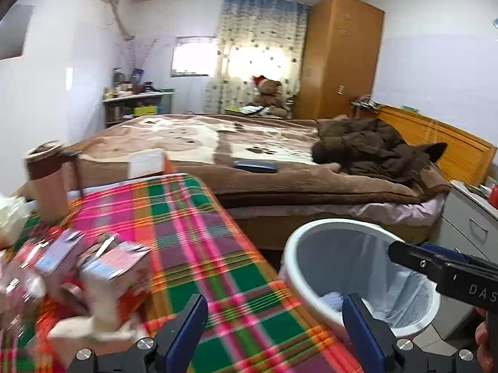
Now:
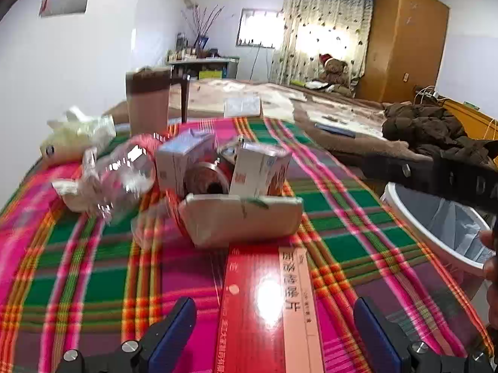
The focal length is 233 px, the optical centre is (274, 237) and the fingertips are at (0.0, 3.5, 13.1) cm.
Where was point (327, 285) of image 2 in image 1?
out of view
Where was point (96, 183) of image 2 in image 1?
[3, 298]
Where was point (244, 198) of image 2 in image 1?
[84, 336]
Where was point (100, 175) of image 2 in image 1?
[6, 287]
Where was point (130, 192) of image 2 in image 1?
[29, 301]
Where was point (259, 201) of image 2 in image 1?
[96, 340]
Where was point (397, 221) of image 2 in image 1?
[286, 301]
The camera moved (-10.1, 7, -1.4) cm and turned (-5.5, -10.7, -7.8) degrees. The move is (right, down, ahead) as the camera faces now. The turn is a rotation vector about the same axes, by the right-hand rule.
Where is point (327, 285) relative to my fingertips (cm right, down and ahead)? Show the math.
In image 1: out of view, so can't triangulate
Estimated depth: about 17.4 cm
Right of the camera: about 4.2 cm
Down from the camera: about 3.7 cm
From the fingertips = (right, down, depth) - fingertips = (4.2, 3.7, 17.4) - (0.0, 3.5, 13.1) = (4.2, 0.2, 4.3) cm
Would the fingertips close on that exact spot? no
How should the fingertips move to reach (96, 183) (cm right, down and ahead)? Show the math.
In image 1: (3, 298)
Lens distortion: too large to triangulate
Estimated depth: about 16.1 cm
Right of the camera: about -16.1 cm
Down from the camera: about -4.9 cm
From the fingertips = (right, down, depth) - fingertips = (-16.1, -4.9, 16.1) - (0.0, 3.5, 13.1) = (-16.1, -8.4, 3.0) cm
Would the fingertips close on that exact spot? no
